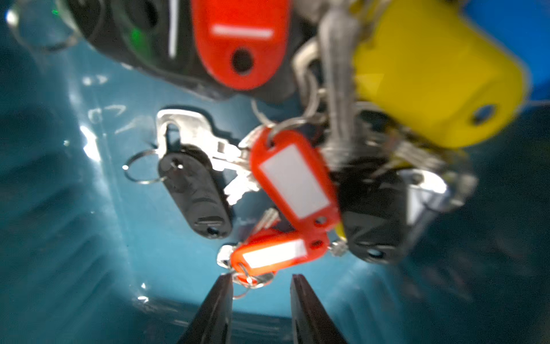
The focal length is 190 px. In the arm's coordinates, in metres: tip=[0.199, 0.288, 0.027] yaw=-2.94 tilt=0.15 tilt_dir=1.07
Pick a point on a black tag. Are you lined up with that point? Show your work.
Black tag: pixel (196, 193)
Spot straight below the gripper: (269, 273)
Error right in the picture ≈ -0.031 m
Error up in the picture ≈ 0.045 m
Picture right, in the arm's axes = (cos(yaw), sin(yaw)) = (cos(-2.94), sin(-2.94)) = (-0.980, -0.200)
Picture up, in the arm's axes = (-sin(yaw), cos(yaw)) = (0.200, -0.980)
Move = error right * picture right + error up * picture up = -0.031 * (-0.980, -0.200) + 0.045 * (0.200, -0.980) = (0.039, -0.038) m
Goal = tip + move = (0.199, 0.288) + (0.039, -0.038) = (0.238, 0.250) m
Length of the move = sqrt(0.039^2 + (-0.038)^2) = 0.054 m
Lined up (within 0.02 m)? 0.054 >= 0.02, so no
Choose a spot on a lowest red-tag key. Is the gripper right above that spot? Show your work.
Lowest red-tag key: pixel (274, 252)
Spot straight below the gripper: (269, 273)
Error right in the picture ≈ 0.002 m
Error up in the picture ≈ 0.016 m
Picture right, in the arm's axes = (cos(yaw), sin(yaw)) = (cos(-2.94), sin(-2.94)) = (-0.980, -0.200)
Picture up, in the arm's axes = (-sin(yaw), cos(yaw)) = (0.200, -0.980)
Move = error right * picture right + error up * picture up = 0.002 * (-0.980, -0.200) + 0.016 * (0.200, -0.980) = (0.001, -0.016) m
Goal = tip + move = (0.199, 0.288) + (0.001, -0.016) = (0.200, 0.272) m
Length of the move = sqrt(0.001^2 + (-0.016)^2) = 0.016 m
Lined up (within 0.02 m)? 0.016 < 0.02, so yes
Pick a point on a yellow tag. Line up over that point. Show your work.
Yellow tag: pixel (431, 74)
Spot straight below the gripper: (269, 273)
Error right in the picture ≈ 0.038 m
Error up in the picture ≈ 0.088 m
Picture right, in the arm's axes = (cos(yaw), sin(yaw)) = (cos(-2.94), sin(-2.94)) = (-0.980, -0.200)
Picture up, in the arm's axes = (-sin(yaw), cos(yaw)) = (0.200, -0.980)
Move = error right * picture right + error up * picture up = 0.038 * (-0.980, -0.200) + 0.088 * (0.200, -0.980) = (-0.020, -0.094) m
Goal = tip + move = (0.199, 0.288) + (-0.020, -0.094) = (0.179, 0.194) m
Length of the move = sqrt((-0.020)^2 + (-0.094)^2) = 0.096 m
Lined up already (within 0.02 m)? 0.096 >= 0.02, so no
